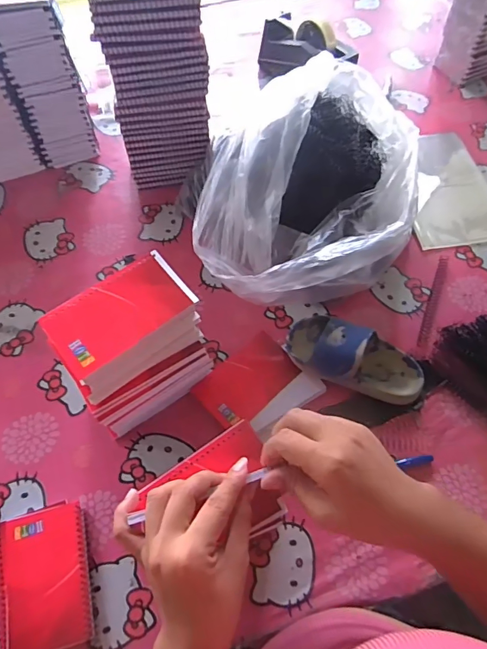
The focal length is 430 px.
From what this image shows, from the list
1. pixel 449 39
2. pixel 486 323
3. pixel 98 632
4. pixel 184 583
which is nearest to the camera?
pixel 184 583

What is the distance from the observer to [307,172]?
55.6cm

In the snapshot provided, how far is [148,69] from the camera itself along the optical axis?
1.866ft

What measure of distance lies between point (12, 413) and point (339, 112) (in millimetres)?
602

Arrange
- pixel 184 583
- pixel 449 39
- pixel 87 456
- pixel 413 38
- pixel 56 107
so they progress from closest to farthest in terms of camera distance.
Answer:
pixel 184 583, pixel 87 456, pixel 56 107, pixel 449 39, pixel 413 38

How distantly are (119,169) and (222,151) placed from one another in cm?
27.0

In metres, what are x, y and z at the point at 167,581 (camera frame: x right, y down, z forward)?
(-0.051, 0.170, 0.283)

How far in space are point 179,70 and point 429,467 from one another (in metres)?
0.60

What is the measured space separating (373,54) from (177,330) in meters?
0.86

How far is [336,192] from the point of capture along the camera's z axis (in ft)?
1.86

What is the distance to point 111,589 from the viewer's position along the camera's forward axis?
45.2 centimetres

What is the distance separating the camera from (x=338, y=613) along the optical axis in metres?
0.38

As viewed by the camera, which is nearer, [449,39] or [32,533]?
[32,533]

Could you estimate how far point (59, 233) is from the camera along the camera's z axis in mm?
681

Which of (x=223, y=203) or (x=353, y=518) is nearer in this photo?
(x=353, y=518)

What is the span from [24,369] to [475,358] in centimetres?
59.7

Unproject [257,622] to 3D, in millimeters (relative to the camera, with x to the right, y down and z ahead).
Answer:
(14, 304, 437)

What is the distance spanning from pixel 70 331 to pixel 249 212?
26.6cm

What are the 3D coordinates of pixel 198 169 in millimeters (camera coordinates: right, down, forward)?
(-70, -242, 665)

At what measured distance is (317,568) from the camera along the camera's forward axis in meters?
0.46

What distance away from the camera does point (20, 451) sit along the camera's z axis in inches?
20.44

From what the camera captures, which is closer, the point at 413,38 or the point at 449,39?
the point at 449,39

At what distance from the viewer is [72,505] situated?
1.583 feet
